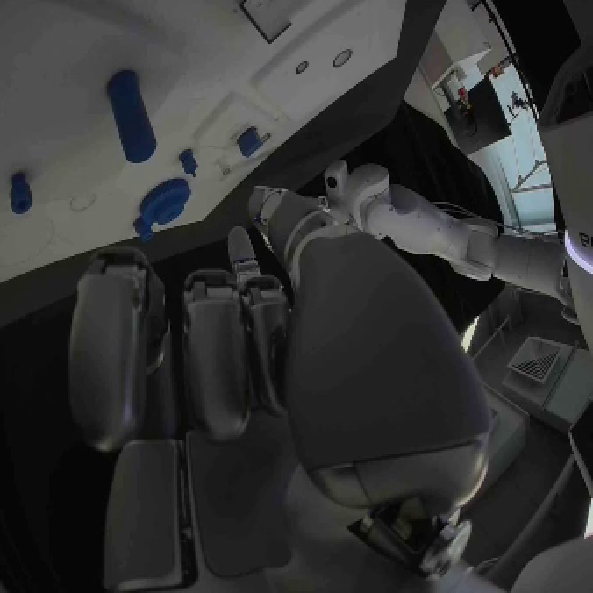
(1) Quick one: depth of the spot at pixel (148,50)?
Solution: about 74 mm
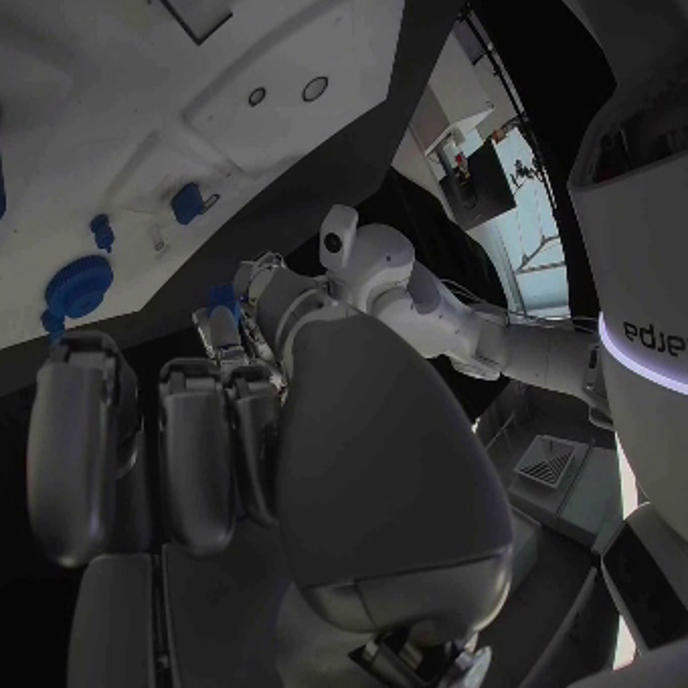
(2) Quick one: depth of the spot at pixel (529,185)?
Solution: about 2550 mm
